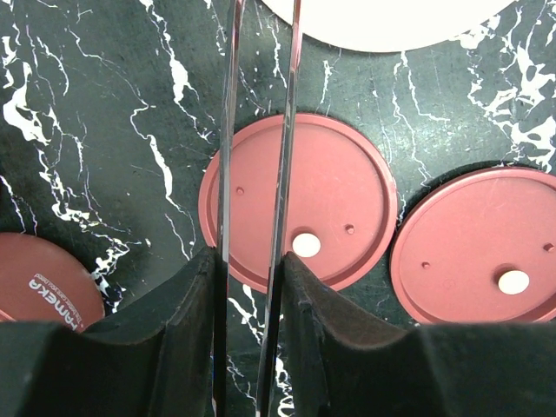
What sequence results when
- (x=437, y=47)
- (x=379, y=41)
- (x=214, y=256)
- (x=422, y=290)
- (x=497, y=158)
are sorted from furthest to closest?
1. (x=422, y=290)
2. (x=497, y=158)
3. (x=437, y=47)
4. (x=379, y=41)
5. (x=214, y=256)

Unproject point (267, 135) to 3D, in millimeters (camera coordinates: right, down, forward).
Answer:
(-8, -52, 266)

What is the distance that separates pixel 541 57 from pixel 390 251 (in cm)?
15.9

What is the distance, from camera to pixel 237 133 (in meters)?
0.26

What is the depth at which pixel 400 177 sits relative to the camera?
279 mm

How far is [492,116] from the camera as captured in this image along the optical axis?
26.0 cm

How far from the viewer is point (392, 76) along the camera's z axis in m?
0.25

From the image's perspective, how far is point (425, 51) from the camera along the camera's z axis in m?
0.25

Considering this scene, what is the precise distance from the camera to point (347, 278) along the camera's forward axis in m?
0.30

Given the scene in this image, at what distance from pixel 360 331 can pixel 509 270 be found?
0.925ft

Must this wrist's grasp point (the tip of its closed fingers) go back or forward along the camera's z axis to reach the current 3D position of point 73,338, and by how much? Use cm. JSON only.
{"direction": "back", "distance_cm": 11.2}

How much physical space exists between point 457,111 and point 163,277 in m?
0.26

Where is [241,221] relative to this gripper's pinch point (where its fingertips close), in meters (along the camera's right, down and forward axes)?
(-0.016, -0.009, 0.144)

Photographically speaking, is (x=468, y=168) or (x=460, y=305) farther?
(x=460, y=305)

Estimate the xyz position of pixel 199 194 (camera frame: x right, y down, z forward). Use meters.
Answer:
(-0.058, -0.011, 0.275)

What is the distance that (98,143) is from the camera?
0.902ft

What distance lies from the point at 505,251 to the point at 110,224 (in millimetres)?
311

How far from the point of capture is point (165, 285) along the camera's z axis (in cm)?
10.1

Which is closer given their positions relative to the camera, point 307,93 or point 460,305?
point 307,93

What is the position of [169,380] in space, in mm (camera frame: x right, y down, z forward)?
(-19, 30, 65)

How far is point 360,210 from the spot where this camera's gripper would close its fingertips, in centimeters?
15.6

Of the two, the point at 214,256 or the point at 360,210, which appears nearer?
the point at 214,256

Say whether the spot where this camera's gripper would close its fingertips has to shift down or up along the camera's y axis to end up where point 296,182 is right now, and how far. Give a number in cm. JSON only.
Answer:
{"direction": "up", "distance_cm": 3.8}

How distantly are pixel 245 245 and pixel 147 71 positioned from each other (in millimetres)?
147

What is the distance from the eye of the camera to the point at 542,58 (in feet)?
0.81

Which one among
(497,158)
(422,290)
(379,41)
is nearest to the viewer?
(379,41)

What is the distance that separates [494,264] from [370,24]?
0.20 meters
